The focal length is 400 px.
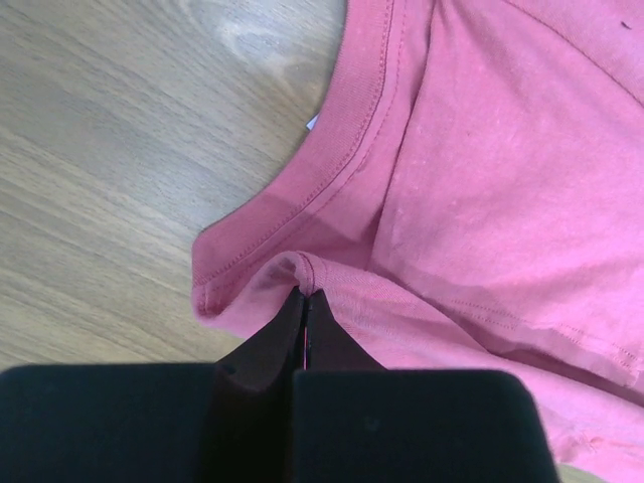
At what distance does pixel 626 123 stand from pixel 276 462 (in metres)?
0.216

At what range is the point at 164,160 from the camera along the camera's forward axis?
18.4cm

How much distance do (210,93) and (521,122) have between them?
14.4 centimetres

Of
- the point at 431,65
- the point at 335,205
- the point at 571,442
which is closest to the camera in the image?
the point at 431,65

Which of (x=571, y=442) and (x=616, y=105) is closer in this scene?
(x=616, y=105)

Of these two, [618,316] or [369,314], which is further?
[618,316]

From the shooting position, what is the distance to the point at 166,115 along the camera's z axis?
17.6cm

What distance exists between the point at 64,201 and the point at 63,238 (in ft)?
0.065

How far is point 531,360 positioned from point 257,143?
0.205 metres

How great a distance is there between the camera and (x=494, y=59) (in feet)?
0.565

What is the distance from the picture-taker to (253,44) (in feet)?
0.552

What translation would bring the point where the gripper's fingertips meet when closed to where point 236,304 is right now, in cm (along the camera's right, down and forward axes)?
(-3.6, 0.9, 4.0)

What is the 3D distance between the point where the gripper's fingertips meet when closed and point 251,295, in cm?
4.5

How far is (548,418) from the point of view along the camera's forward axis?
0.250 meters

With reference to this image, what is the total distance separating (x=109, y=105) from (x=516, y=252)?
0.210 meters

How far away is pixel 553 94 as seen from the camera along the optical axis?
179 mm

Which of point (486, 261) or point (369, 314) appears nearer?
point (369, 314)

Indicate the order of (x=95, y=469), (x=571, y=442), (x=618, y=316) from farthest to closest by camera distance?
(x=571, y=442) > (x=618, y=316) > (x=95, y=469)

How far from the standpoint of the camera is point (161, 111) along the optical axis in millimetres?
176

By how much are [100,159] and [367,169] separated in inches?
4.94

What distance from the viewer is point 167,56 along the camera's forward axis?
0.550ft

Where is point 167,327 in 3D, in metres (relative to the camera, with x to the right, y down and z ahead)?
(-0.087, 0.045, 0.217)

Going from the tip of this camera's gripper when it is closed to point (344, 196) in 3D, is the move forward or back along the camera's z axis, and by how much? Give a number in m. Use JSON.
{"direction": "forward", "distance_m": 0.045}

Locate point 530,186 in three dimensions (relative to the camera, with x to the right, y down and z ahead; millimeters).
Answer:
(103, -30, 195)

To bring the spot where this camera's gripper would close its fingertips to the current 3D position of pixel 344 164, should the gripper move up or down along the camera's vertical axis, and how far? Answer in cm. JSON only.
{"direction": "up", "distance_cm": 5.8}

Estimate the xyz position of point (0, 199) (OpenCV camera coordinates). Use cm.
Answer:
(-15.4, -2.2, 18.5)

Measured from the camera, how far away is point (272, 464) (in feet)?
0.210
